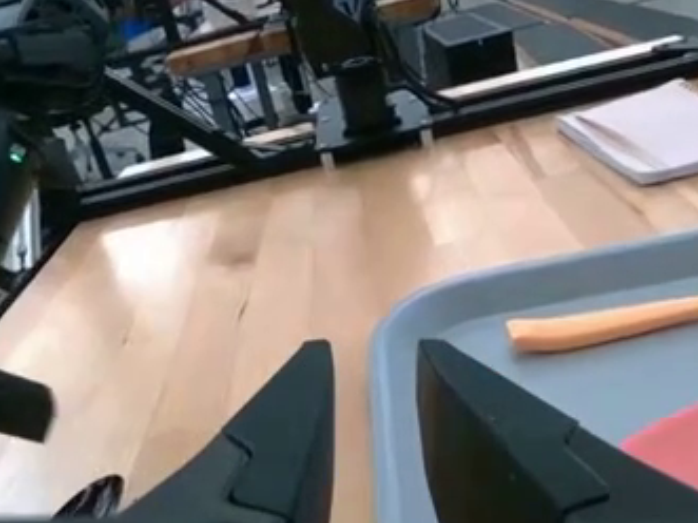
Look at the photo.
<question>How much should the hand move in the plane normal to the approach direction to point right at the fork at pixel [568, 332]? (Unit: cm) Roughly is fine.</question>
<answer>12 to the right; 10 down</answer>
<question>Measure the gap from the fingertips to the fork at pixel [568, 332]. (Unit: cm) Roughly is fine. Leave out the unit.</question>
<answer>27</answer>
